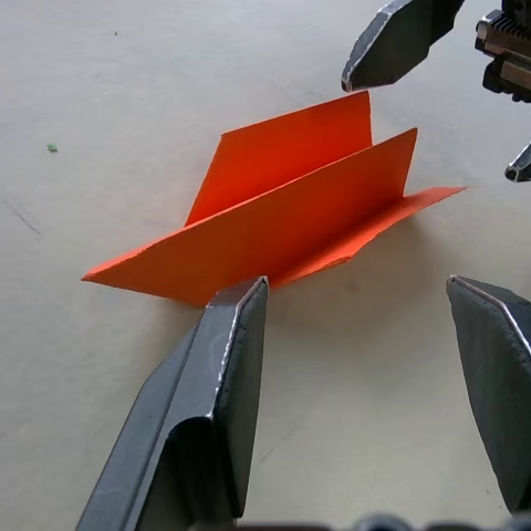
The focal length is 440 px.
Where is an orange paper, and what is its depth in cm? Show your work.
Position in the image: (299, 188)
Edges: (234, 131), (290, 281)
Apparent span = sqrt((290 - 234)**2 + (281 - 131)**2) = 160 px
True span ~ 5.8 cm
Distance from the camera = focal length * true span / apparent span = 440 * 5.8 / 160 = 15.9 cm
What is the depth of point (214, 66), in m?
0.231
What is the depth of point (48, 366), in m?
0.129
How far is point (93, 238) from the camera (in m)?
0.157
